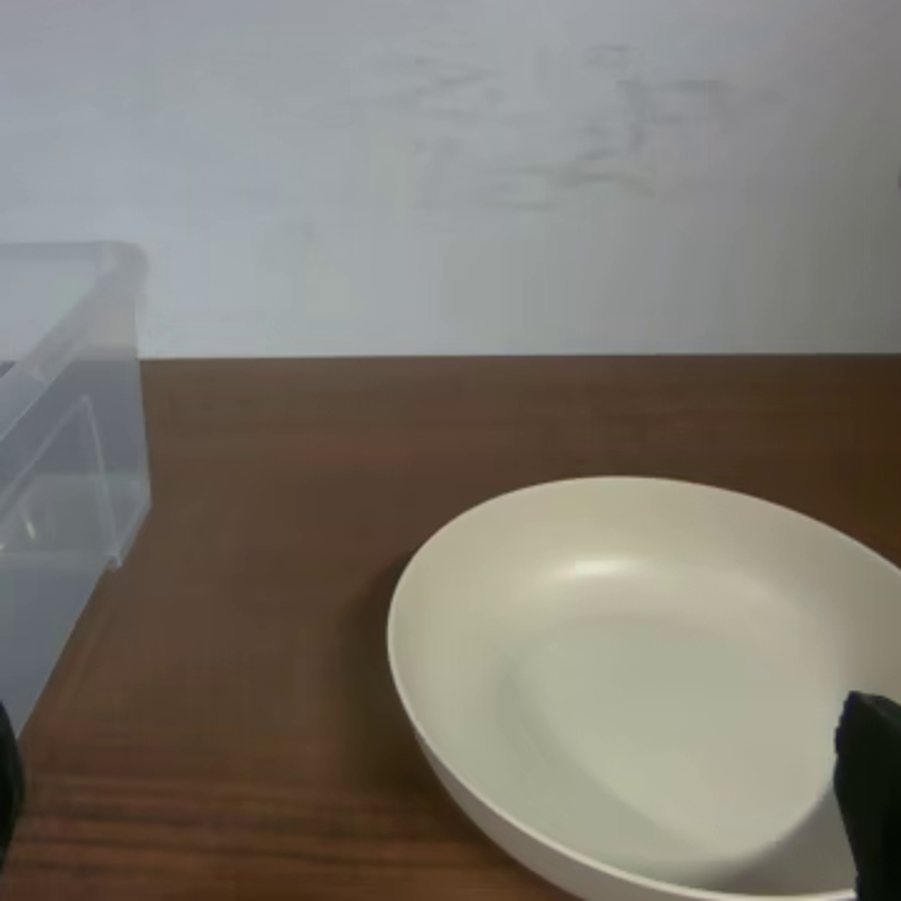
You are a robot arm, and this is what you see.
**Horizontally speaking, is the cream plate at (692, 677) right of the tool tip? Yes or no?**
yes

**Going 40 centimetres along the direction the fingers point: short of the cream plate at (692, 677) still? Yes or no?**
no

